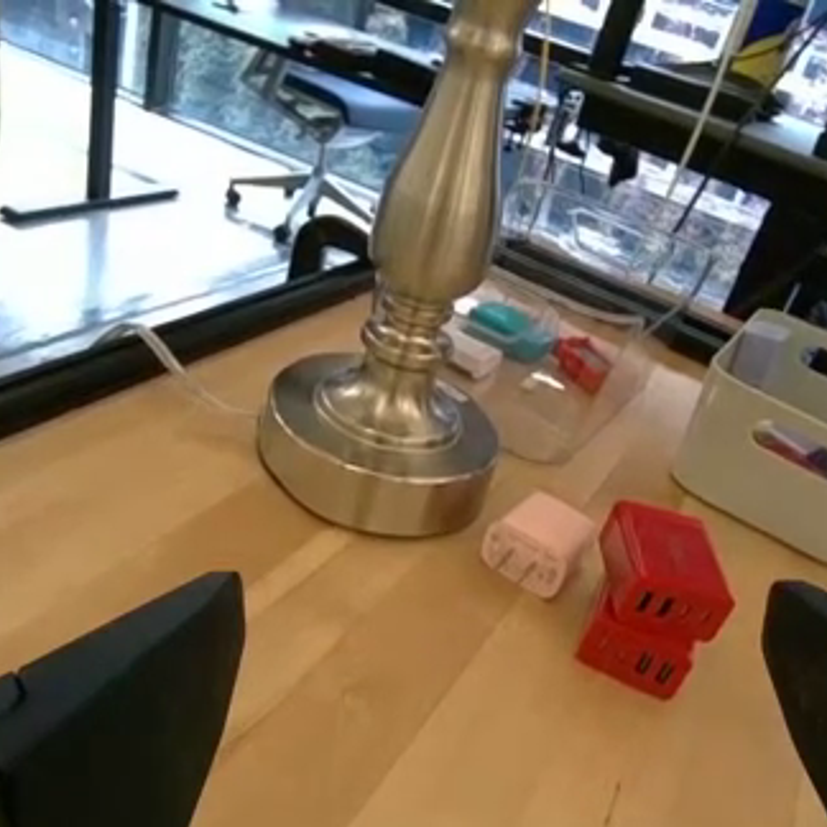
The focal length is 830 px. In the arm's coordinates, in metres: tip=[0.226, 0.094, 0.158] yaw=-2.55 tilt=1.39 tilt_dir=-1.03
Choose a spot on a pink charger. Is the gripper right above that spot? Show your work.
Pink charger: at (537, 537)
Going straight down, the gripper lands: below the picture
Error right in the picture ≈ 0.086 m
Error up in the picture ≈ 0.239 m
Picture right, in the arm's axes = (cos(yaw), sin(yaw)) = (cos(-2.55), sin(-2.55)) = (-0.830, -0.558)
Picture up, in the arm's axes = (-sin(yaw), cos(yaw)) = (0.558, -0.830)
Move = error right * picture right + error up * picture up = 0.086 * (-0.830, -0.558) + 0.239 * (0.558, -0.830) = (0.062, -0.246) m
Goal = tip + move = (0.226, 0.094) + (0.062, -0.246) = (0.288, -0.152) m
Distance to move = sqrt(0.062^2 + (-0.246)^2) = 0.254 m
Lined up (within 0.02 m)? 0.254 >= 0.02, so no
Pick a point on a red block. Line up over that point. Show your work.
Red block: at (675, 601)
Going straight down, the gripper lands: below the picture
Error right in the picture ≈ 0.132 m
Error up in the picture ≈ 0.182 m
Picture right, in the arm's axes = (cos(yaw), sin(yaw)) = (cos(-2.55), sin(-2.55)) = (-0.830, -0.558)
Picture up, in the arm's axes = (-sin(yaw), cos(yaw)) = (0.558, -0.830)
Move = error right * picture right + error up * picture up = 0.132 * (-0.830, -0.558) + 0.182 * (0.558, -0.830) = (-0.008, -0.225) m
Goal = tip + move = (0.226, 0.094) + (-0.008, -0.225) = (0.218, -0.131) m
Distance to move = sqrt((-0.008)^2 + (-0.225)^2) = 0.225 m
Lined up before the move (within 0.02 m)? 0.225 >= 0.02, so no
